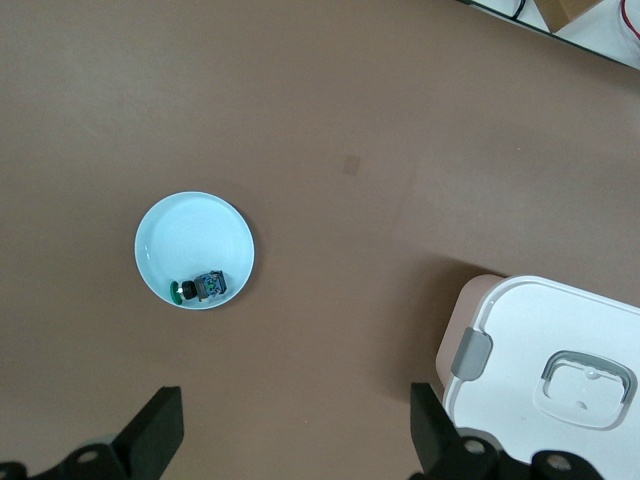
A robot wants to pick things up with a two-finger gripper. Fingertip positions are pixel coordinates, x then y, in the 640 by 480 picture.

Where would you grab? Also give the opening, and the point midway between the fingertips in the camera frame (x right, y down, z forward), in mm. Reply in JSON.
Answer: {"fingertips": [[204, 266], [225, 307]], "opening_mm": 75, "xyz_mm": [-174, 69, 624]}

